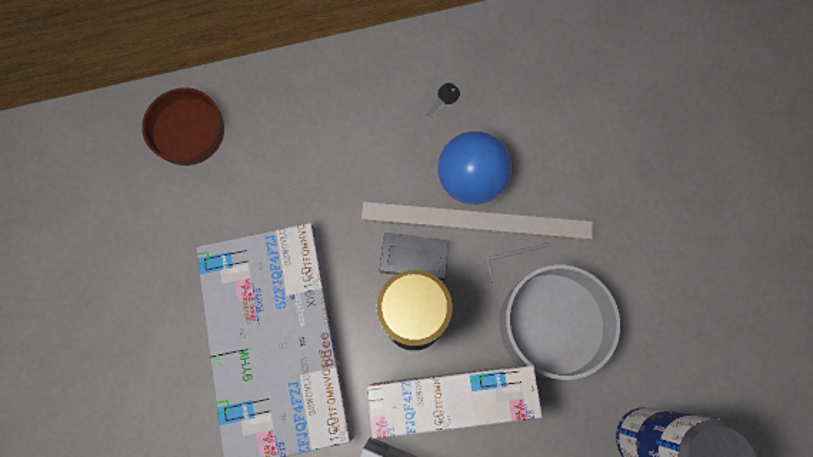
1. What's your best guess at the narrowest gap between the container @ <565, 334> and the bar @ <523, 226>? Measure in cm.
3.3
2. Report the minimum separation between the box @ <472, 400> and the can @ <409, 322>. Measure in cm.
2.3
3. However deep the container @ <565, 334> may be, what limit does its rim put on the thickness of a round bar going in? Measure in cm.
8.9
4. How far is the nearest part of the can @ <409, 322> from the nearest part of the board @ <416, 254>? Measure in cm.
1.4
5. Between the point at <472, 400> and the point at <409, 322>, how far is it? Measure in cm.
8.4
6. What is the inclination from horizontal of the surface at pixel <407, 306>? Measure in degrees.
0
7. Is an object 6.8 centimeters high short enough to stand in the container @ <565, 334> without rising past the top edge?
no
